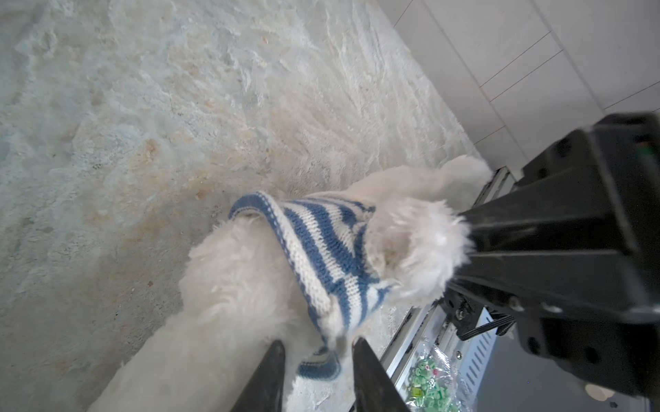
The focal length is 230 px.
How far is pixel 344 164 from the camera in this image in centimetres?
33.1

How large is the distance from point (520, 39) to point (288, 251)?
0.621 metres

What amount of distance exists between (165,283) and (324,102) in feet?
0.980

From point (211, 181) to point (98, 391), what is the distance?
0.178 meters

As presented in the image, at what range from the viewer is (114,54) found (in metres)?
0.236

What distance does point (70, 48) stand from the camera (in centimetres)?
22.0

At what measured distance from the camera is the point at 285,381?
3.70 inches

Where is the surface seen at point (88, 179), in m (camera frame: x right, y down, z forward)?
(-0.197, -0.033, 0.198)

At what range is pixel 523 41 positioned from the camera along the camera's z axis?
437 millimetres

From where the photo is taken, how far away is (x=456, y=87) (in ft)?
1.765

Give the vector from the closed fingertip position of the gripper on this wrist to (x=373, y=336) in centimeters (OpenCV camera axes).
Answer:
(6.6, 8.1, 18.1)

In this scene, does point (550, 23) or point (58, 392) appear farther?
point (550, 23)

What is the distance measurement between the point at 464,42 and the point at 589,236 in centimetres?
57.2

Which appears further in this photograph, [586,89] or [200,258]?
[586,89]

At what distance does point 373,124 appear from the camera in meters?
0.387

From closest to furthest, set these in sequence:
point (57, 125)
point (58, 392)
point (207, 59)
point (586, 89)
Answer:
point (58, 392)
point (57, 125)
point (207, 59)
point (586, 89)

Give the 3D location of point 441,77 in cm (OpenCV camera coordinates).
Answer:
(29.2, -31.5, 54.6)

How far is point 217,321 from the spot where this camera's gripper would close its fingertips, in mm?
42

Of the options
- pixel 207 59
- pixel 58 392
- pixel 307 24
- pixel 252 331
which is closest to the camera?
pixel 252 331

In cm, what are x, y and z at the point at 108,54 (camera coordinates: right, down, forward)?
(-21.3, -15.7, 23.3)

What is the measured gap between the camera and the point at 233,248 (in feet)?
0.349

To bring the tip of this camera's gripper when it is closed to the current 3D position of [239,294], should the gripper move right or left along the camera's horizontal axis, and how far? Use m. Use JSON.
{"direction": "left", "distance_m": 0.033}

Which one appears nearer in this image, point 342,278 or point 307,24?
point 342,278

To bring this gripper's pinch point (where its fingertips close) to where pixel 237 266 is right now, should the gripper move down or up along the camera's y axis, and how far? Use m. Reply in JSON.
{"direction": "up", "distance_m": 0.031}

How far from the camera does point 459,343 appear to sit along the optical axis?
32.3cm

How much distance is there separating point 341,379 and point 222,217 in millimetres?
203

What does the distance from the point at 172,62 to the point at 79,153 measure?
0.442 ft
